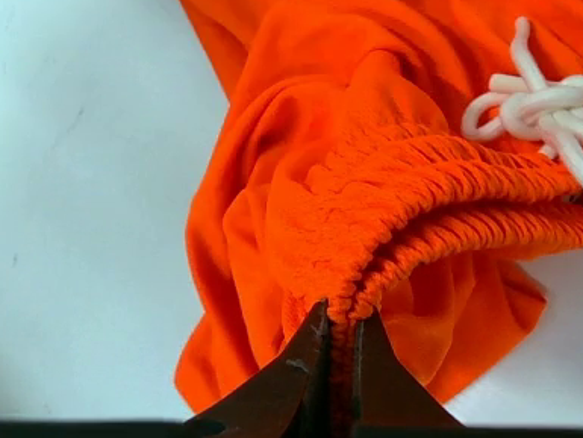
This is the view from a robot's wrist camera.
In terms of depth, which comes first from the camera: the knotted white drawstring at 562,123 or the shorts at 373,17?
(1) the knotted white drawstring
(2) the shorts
1

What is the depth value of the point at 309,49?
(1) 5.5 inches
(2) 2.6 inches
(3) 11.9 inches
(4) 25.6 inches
3

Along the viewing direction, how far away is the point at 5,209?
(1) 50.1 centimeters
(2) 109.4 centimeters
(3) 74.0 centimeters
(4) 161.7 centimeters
1

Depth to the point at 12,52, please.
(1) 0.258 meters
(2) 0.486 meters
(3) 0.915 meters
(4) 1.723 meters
2

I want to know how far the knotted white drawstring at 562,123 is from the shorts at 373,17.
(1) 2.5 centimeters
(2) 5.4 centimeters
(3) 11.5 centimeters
3

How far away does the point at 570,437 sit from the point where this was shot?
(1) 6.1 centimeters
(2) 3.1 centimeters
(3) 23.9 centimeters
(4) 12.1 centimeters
2

